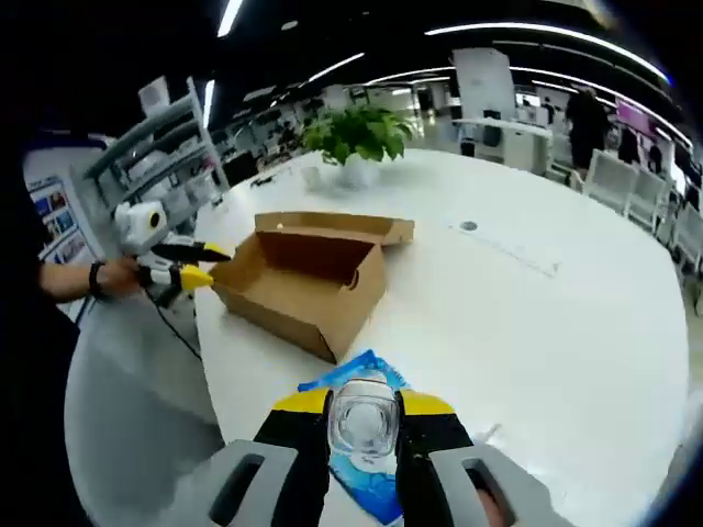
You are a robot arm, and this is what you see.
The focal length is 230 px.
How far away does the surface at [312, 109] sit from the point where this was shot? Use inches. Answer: 192.2 inches
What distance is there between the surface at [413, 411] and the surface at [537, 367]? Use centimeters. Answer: 25.8 centimeters
